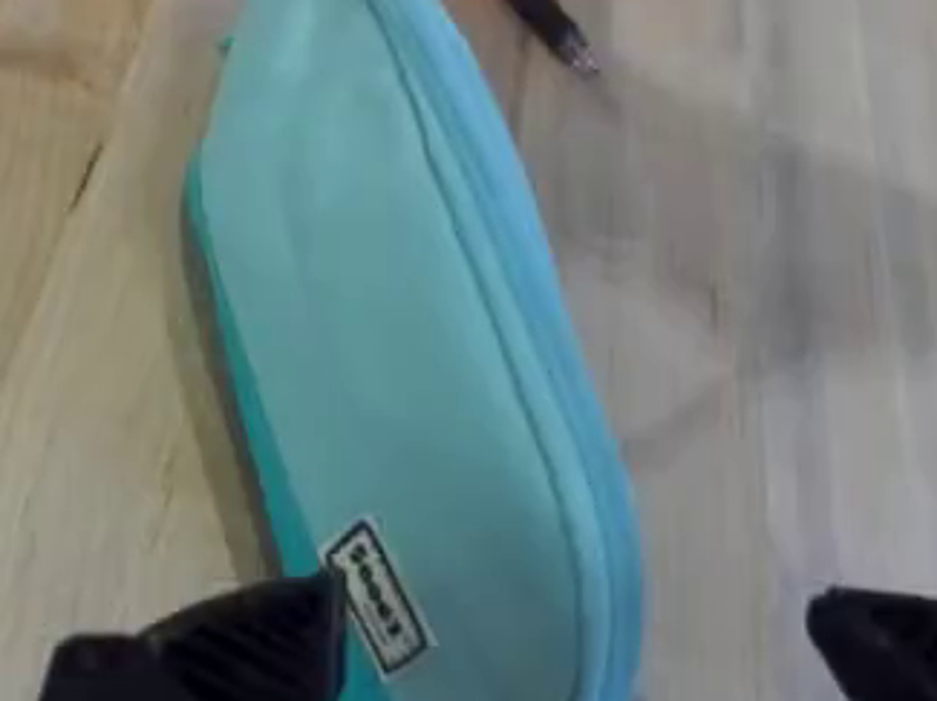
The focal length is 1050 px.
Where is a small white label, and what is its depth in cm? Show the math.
Pixel: (384, 613)
Edge pixels: (343, 533), (411, 660)
Apparent span = √((411 - 343)² + (660 - 533)²) = 144 px
Real span ≈ 3.2 cm
Distance = focal length · real span / apparent span = 1050 · 3.2 / 144 = 23.3 cm
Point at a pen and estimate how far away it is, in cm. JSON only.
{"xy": [546, 18], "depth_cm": 39.9}
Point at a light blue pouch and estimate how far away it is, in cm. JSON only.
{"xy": [431, 439], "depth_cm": 21.4}
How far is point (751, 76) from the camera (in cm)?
41.4
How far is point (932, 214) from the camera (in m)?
0.400
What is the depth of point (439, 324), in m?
0.211
